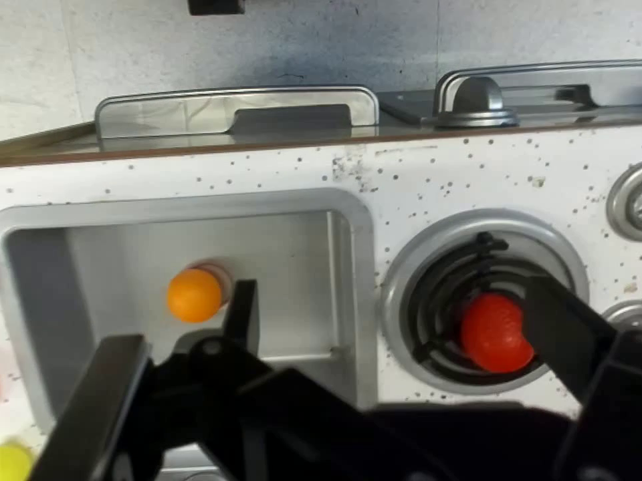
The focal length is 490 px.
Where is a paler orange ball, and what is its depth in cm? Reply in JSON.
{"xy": [194, 292], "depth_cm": 38.4}
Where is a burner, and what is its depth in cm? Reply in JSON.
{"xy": [471, 272], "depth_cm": 31.5}
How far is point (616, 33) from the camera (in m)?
0.841
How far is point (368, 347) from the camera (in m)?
0.345
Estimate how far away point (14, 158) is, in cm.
36.0
